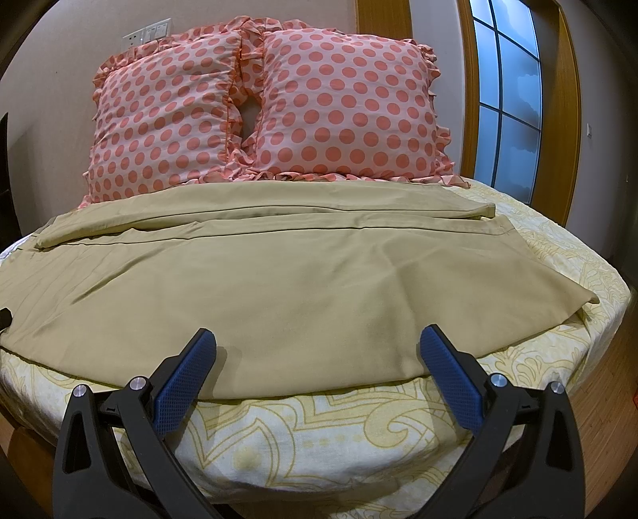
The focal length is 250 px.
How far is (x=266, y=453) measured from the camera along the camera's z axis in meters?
0.069

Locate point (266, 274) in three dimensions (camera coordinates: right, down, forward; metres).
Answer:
(-0.033, 0.008, 0.161)

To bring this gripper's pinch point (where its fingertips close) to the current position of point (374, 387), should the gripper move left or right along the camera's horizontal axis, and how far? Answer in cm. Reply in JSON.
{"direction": "right", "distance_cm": 2.5}

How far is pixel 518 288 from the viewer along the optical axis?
0.137 metres

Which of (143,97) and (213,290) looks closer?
(213,290)

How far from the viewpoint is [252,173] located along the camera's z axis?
44.8 centimetres

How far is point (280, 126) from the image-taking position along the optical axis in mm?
415

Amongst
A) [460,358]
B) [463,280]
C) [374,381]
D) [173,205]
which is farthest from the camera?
[173,205]

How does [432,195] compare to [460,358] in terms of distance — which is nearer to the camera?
[460,358]

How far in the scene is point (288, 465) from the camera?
6.6 centimetres

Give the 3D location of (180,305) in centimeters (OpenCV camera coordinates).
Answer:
(-8.6, 2.7, 13.6)

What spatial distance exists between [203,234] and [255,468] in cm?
20.6

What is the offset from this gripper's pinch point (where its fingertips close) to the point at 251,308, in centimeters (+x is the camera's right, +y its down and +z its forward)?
(-3.9, -1.0, 0.6)

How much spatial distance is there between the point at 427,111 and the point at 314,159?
25.8 centimetres

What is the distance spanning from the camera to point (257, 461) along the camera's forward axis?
6.6 cm

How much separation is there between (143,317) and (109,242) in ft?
0.598

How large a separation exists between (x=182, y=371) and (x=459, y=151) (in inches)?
31.60

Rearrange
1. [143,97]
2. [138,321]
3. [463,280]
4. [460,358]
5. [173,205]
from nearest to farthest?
[460,358], [138,321], [463,280], [173,205], [143,97]

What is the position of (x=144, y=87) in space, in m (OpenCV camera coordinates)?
(-0.401, -0.404, 0.352)

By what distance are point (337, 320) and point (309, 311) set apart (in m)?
0.017

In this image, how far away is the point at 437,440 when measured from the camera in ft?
0.230

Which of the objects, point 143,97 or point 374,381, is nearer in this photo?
point 374,381

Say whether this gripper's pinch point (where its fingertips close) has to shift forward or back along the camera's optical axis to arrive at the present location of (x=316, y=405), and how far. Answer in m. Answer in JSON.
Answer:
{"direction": "back", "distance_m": 0.039}

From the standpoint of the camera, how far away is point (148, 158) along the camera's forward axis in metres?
0.396

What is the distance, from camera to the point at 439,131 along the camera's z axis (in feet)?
1.461

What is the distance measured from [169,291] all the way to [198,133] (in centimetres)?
41.2

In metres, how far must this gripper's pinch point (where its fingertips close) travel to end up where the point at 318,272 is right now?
0.043
